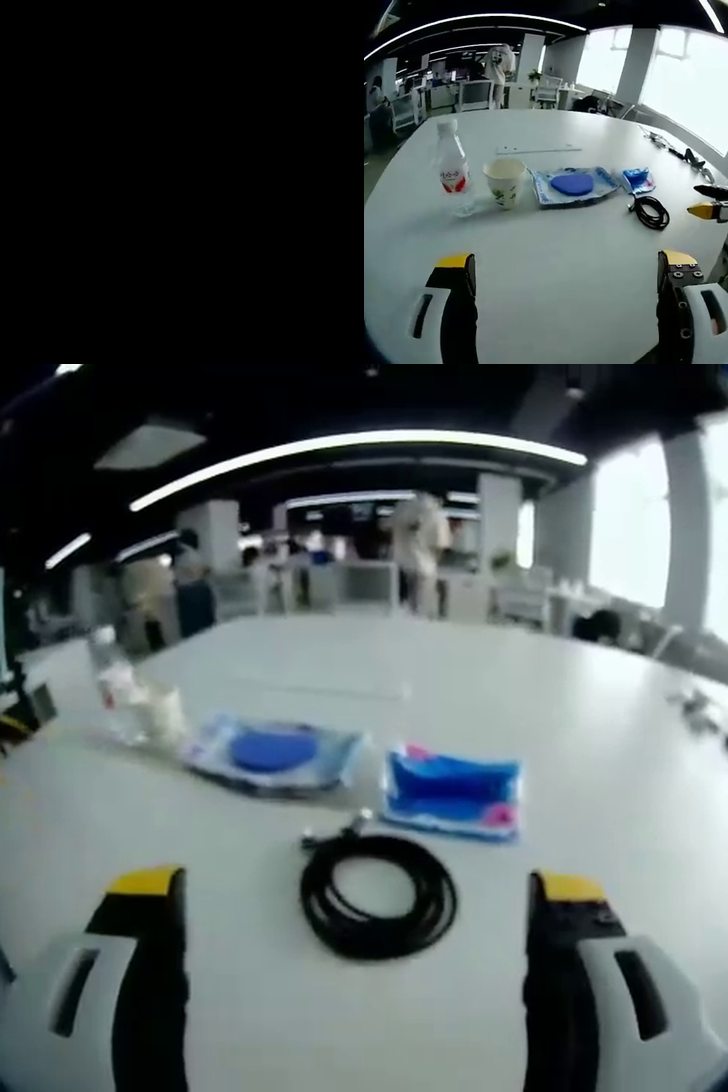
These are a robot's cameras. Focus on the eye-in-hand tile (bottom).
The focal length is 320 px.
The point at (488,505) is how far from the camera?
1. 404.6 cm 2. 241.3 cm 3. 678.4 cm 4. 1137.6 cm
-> 1.
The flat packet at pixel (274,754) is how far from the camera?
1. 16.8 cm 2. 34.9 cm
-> 2.
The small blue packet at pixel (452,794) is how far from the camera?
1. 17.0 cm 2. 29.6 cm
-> 2.
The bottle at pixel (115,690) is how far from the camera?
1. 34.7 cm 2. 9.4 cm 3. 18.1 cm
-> 1.
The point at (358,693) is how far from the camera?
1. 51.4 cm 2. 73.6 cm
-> 1.
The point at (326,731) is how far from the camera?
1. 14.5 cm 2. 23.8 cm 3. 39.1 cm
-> 3.
